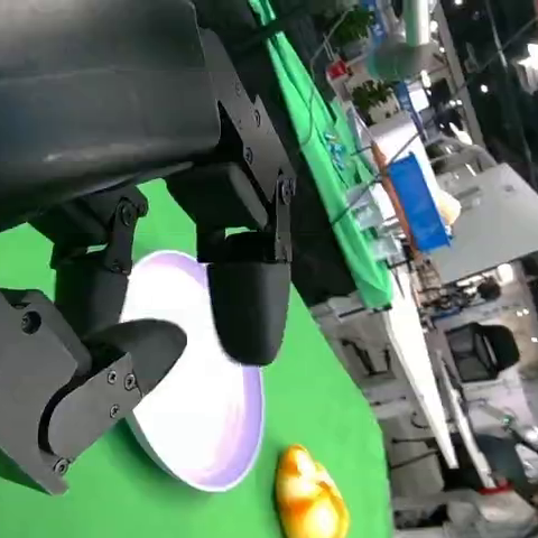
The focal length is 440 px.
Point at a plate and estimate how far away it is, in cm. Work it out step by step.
Position in the image: (200, 415)
Edge pixels: (185, 254), (201, 490)
Apparent span = sqrt((201 - 185)^2 + (490 - 254)^2) = 237 px
Physical span: about 19.8 cm
Distance = focal length * physical span / apparent span = 440 * 19.8 / 237 = 36.8 cm
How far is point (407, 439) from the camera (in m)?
3.471
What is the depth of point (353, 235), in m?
0.994
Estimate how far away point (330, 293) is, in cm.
111.4
